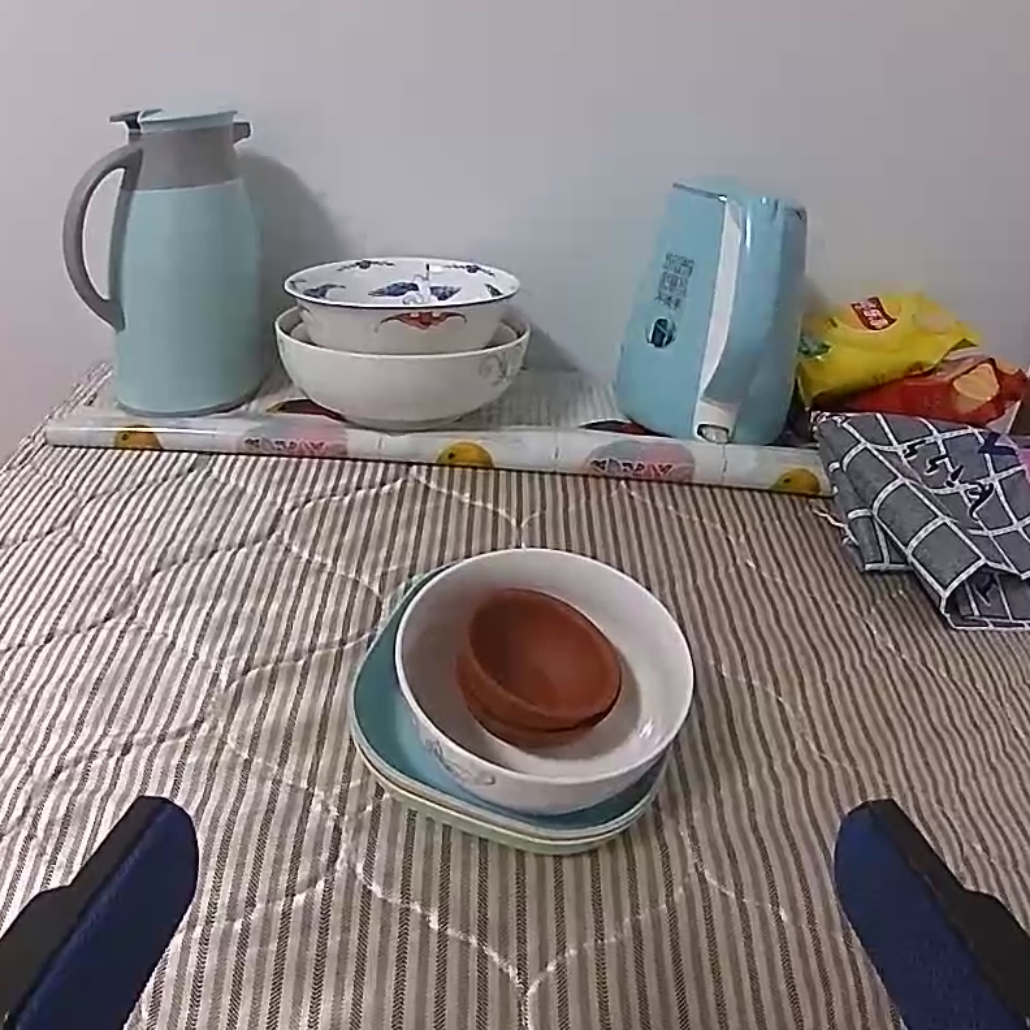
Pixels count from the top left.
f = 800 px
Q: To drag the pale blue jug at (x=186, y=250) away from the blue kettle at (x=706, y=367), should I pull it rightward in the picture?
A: no
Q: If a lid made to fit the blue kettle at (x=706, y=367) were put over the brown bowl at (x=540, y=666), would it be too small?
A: no
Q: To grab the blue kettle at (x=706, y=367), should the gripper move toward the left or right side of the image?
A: right
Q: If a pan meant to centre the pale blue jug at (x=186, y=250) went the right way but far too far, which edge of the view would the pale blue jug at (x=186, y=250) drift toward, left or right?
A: right
